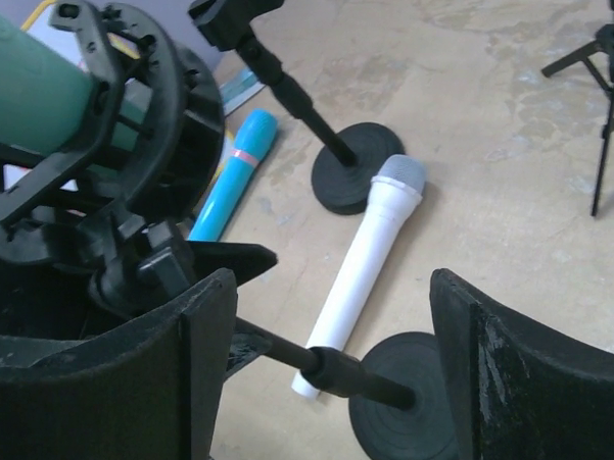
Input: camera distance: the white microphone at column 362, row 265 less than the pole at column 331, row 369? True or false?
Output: false
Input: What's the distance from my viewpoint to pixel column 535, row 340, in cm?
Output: 8.3cm
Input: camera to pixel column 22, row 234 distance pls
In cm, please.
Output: 16.8cm
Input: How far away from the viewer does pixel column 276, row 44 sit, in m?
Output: 0.693m
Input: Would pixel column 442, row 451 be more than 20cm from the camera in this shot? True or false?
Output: true
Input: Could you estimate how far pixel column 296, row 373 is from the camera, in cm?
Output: 39.8cm
